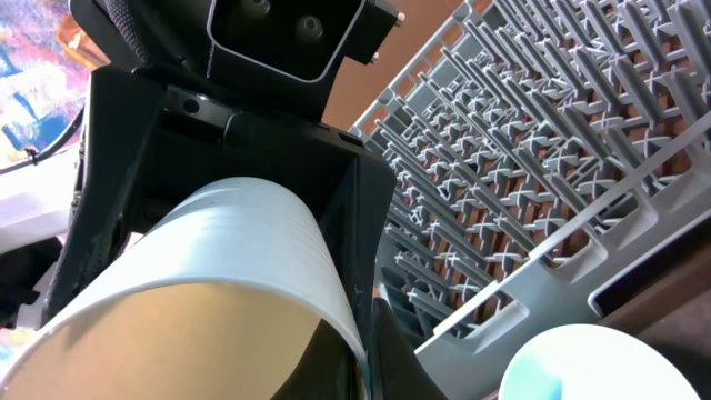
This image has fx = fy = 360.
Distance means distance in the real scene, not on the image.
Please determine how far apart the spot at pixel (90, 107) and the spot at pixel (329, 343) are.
9.1 cm
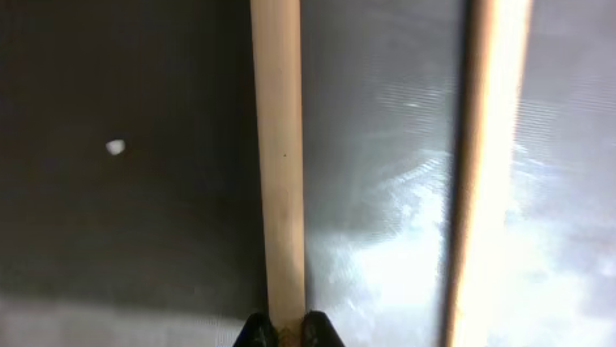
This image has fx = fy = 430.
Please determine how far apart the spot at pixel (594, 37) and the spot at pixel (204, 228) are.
8.4 cm
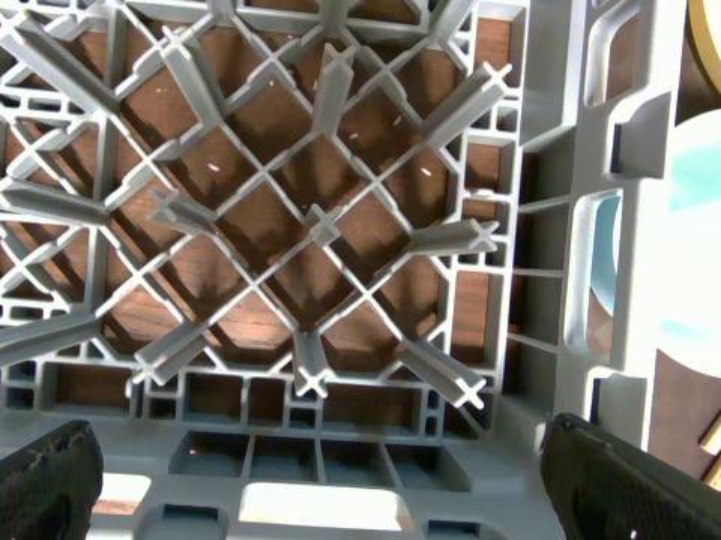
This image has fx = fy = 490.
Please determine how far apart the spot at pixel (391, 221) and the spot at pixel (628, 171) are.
10.9 cm
